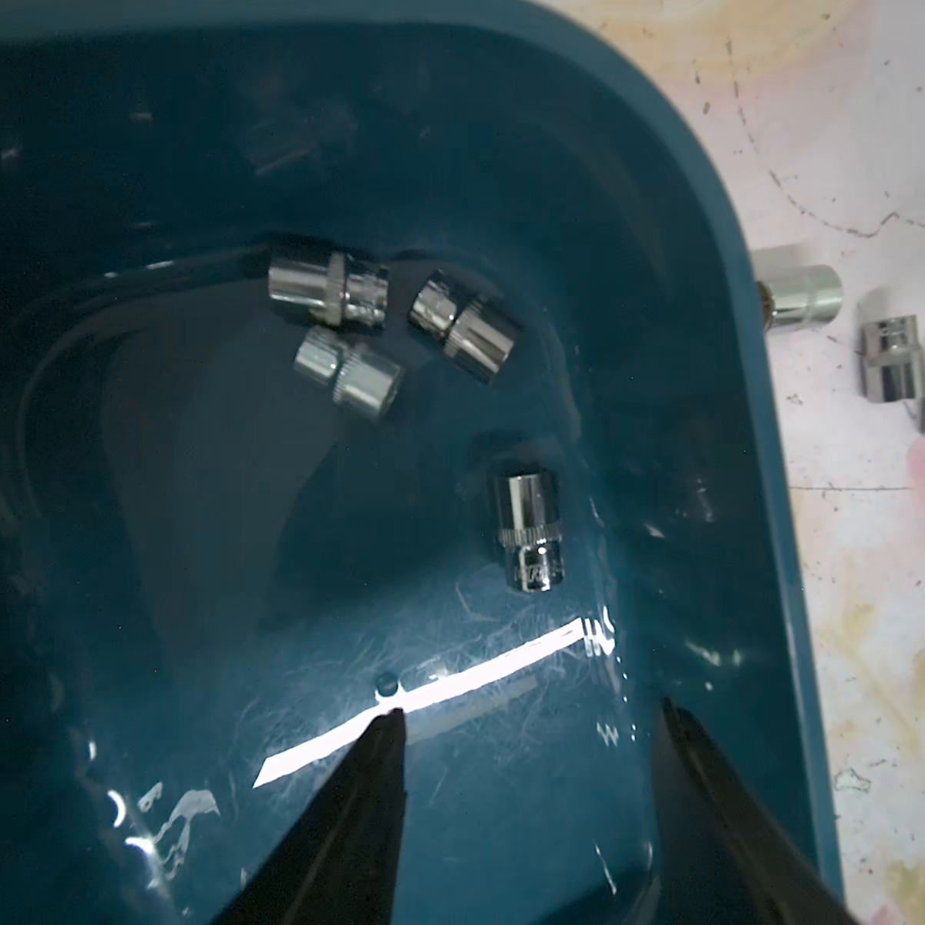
sideways move needed to align with the small socket at (x=893, y=351)? No need to be exact. Tell me briefly.
=> Something like 12 centimetres right.
fingertips to the small socket at (x=893, y=351), forward component along the gripper's pointing direction only? No need to be exact. Tell me briefly.
=> Still 10 centimetres.
